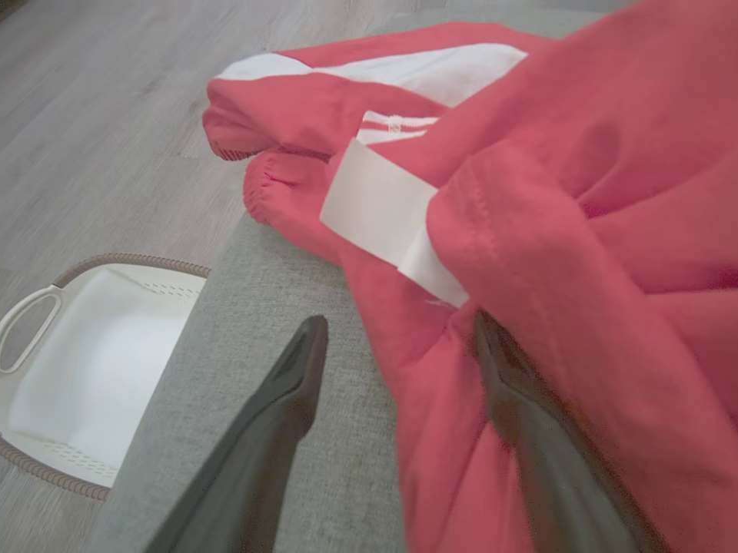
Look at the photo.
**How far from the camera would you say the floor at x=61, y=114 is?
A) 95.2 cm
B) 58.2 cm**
A) 95.2 cm

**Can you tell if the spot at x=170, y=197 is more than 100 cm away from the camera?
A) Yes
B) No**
B) No

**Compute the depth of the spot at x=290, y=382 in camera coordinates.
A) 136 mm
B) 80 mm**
B) 80 mm

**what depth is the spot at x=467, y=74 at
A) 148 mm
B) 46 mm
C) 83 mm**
A) 148 mm

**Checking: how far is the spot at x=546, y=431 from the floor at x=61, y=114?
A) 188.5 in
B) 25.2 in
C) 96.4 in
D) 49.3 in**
D) 49.3 in

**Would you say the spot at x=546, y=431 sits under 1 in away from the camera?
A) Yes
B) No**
B) No

